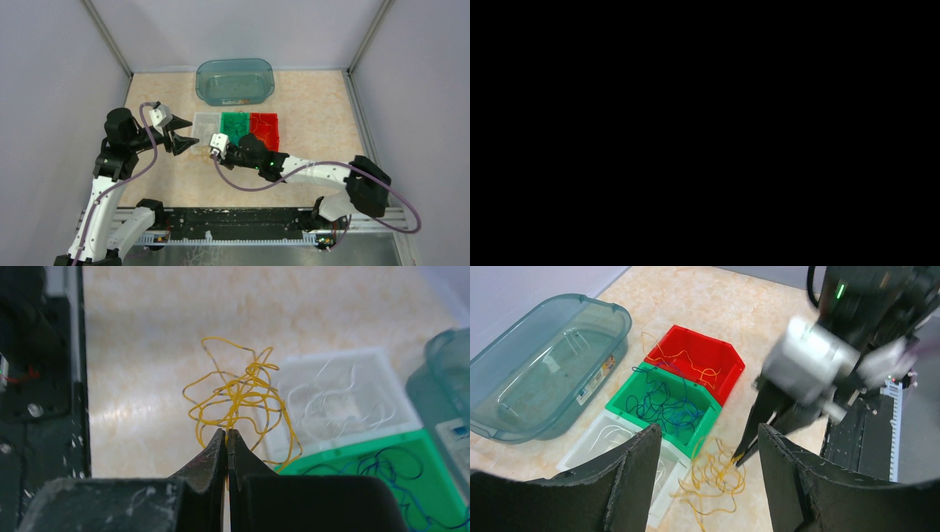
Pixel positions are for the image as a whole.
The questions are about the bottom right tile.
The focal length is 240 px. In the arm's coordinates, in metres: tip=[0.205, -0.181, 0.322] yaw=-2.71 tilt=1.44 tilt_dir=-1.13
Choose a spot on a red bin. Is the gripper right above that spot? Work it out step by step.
Red bin: pixel (702, 349)
Where the gripper would land: (722, 507)
Gap right in the image ~ -0.033 m
Gap up in the image ~ 0.318 m
Image right, in the arm's axes = (cos(yaw), sin(yaw)) = (cos(-2.71), sin(-2.71)) = (-0.908, -0.418)
Image up, in the arm's axes = (-sin(yaw), cos(yaw)) = (0.418, -0.908)
Move = gap right * image right + gap up * image up = -0.033 * (-0.908, -0.418) + 0.318 * (0.418, -0.908) = (0.163, -0.275) m
Goal = tip + move = (0.205, -0.181) + (0.163, -0.275) = (0.368, -0.456) m
Length of the move = sqrt(0.163**2 + (-0.275)**2) = 0.320 m
Lined up (within 0.02 m)? 0.320 >= 0.02, so no
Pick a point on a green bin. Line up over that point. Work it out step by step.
Green bin: pixel (617, 407)
Where the gripper would land: (722, 507)
Gap right in the image ~ -0.184 m
Gap up in the image ~ 0.157 m
Image right, in the arm's axes = (cos(yaw), sin(yaw)) = (cos(-2.71), sin(-2.71)) = (-0.908, -0.418)
Image up, in the arm's axes = (-sin(yaw), cos(yaw)) = (0.418, -0.908)
Move = gap right * image right + gap up * image up = -0.184 * (-0.908, -0.418) + 0.157 * (0.418, -0.908) = (0.233, -0.066) m
Goal = tip + move = (0.205, -0.181) + (0.233, -0.066) = (0.438, -0.247) m
Length of the move = sqrt(0.233**2 + (-0.066)**2) = 0.242 m
Already lined up (within 0.02 m)? 0.242 >= 0.02, so no
